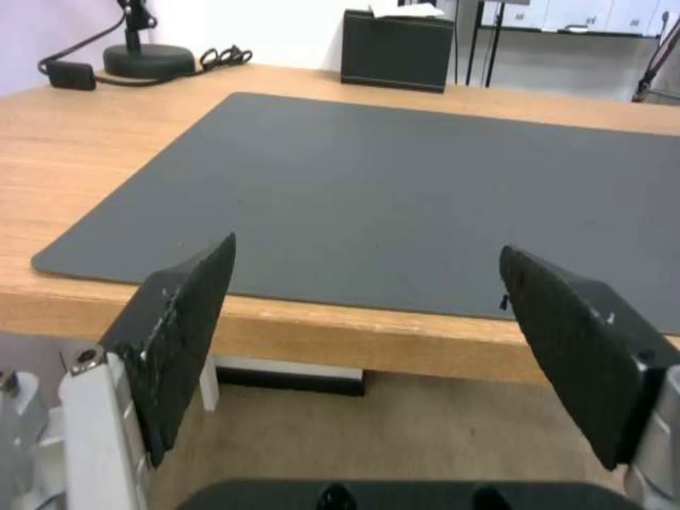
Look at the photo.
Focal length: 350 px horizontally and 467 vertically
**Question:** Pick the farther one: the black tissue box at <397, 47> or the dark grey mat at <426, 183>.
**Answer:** The black tissue box.

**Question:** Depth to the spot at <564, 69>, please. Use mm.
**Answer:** About 2902 millimetres.

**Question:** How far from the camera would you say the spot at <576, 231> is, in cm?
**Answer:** About 29.0 centimetres.

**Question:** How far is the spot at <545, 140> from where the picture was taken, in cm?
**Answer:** About 47.0 centimetres.

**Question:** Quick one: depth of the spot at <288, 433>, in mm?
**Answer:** About 1112 millimetres.

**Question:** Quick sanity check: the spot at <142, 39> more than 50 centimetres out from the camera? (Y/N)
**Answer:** Y.

